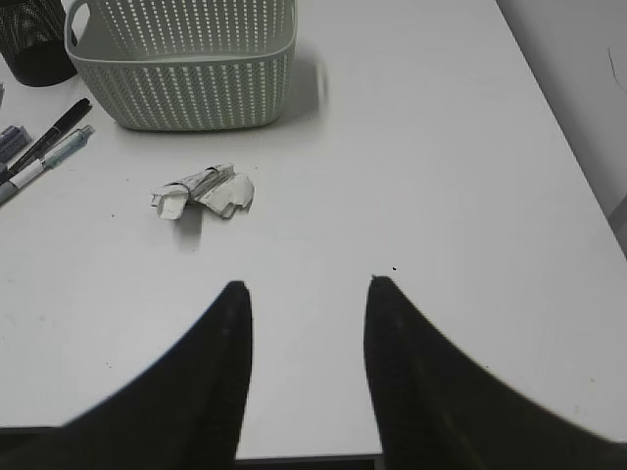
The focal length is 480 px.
finger-to-waste paper at 204,191 gap (cm)	31.9
